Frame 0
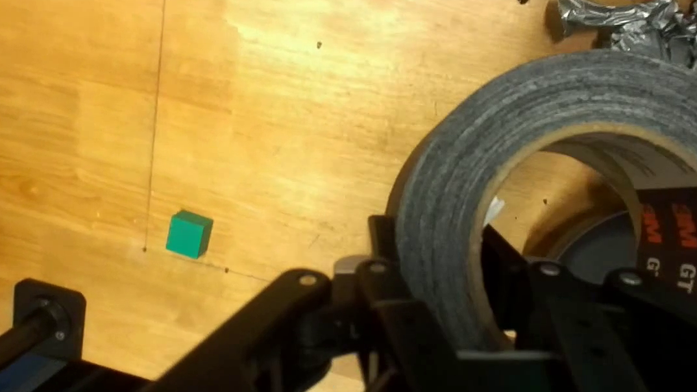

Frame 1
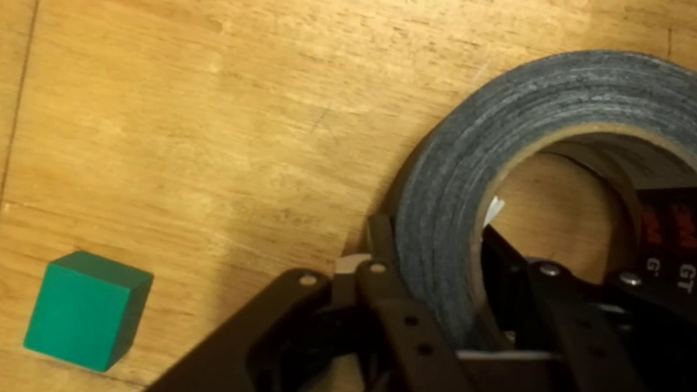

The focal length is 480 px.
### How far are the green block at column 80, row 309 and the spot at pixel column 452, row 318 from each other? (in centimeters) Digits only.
12.9

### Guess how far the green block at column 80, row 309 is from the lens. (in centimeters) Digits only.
17.0

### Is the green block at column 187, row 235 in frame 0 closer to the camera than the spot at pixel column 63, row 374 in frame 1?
no

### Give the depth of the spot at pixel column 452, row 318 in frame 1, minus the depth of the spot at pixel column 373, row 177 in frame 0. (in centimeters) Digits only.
-28.0

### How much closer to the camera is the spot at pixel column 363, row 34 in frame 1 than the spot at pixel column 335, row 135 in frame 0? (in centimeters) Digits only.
23.2

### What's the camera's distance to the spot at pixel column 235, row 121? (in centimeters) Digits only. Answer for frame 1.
18.5

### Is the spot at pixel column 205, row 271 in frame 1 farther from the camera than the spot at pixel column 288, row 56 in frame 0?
no

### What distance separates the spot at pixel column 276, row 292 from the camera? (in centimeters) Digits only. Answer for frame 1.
11.5

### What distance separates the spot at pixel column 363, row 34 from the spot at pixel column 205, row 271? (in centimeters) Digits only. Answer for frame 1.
11.2

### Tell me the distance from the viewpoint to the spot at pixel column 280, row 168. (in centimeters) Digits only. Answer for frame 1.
18.7

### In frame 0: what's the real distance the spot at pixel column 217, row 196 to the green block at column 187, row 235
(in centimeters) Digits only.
4.4

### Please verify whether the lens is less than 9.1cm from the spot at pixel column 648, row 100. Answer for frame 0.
no

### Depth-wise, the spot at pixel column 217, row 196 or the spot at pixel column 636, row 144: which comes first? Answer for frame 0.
spot at pixel column 636, row 144

